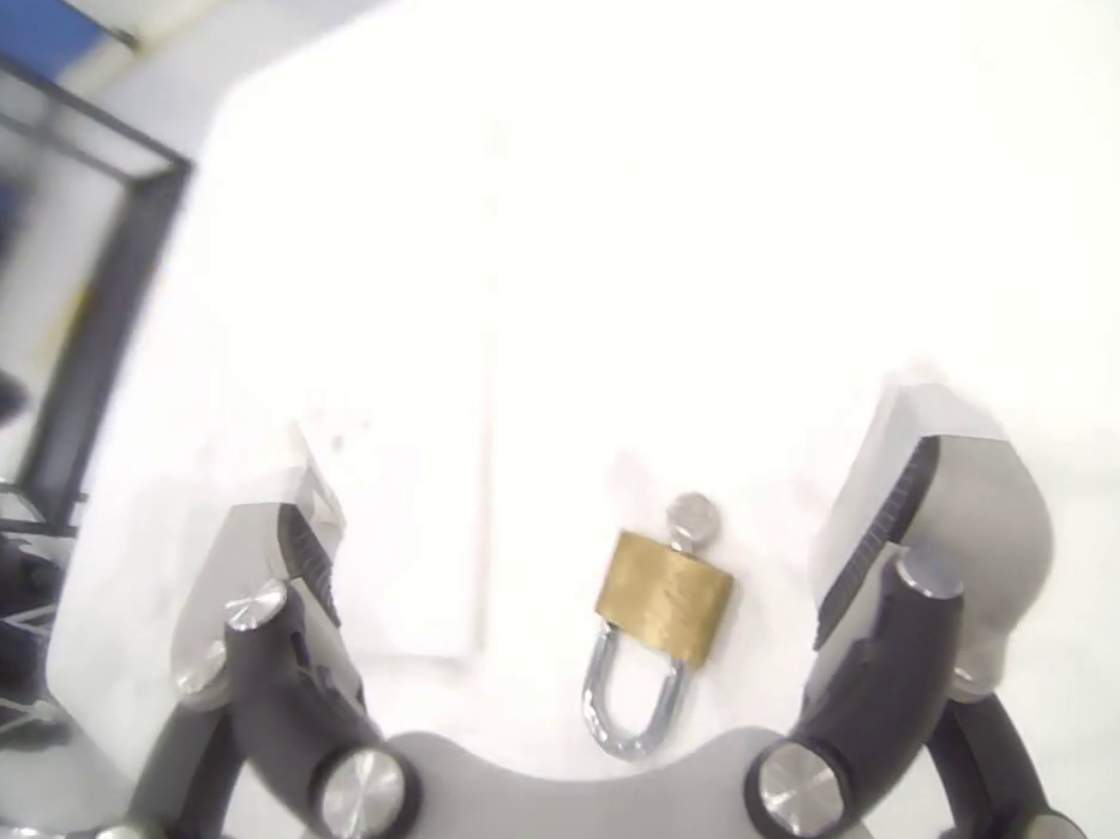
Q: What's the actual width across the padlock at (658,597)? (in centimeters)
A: 4.4
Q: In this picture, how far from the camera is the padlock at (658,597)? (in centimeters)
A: 20.3
